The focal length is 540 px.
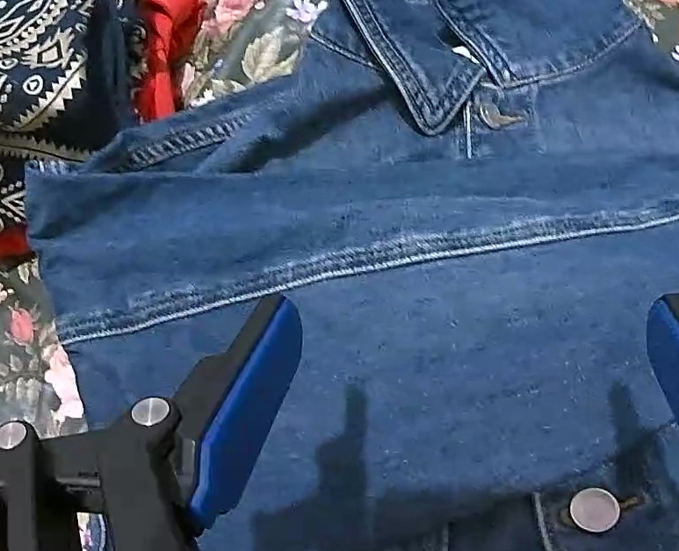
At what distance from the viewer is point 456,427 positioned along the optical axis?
6.63 inches

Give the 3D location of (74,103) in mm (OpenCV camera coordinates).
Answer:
(-130, -72, 226)

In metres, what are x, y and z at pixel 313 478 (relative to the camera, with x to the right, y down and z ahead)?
(-0.012, 0.069, 0.176)

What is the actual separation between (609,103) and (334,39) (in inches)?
5.88

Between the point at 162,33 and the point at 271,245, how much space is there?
197mm

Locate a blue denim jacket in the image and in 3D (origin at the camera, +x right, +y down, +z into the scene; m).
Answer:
(473, 228), at (0.053, -0.018, 0.207)

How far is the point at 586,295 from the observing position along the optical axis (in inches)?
7.21

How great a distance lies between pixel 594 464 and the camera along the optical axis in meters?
0.149

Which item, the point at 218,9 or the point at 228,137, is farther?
the point at 218,9

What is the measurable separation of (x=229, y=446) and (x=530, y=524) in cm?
10.5

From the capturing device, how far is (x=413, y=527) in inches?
6.25

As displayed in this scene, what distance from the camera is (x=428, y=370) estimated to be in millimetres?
179

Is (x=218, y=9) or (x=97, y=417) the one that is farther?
(x=218, y=9)

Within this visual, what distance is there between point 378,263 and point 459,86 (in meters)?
0.101

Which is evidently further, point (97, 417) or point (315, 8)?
point (315, 8)

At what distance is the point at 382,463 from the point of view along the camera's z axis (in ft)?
0.560

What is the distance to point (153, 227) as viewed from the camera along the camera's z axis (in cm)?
22.9

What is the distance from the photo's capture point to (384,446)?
17.3 centimetres
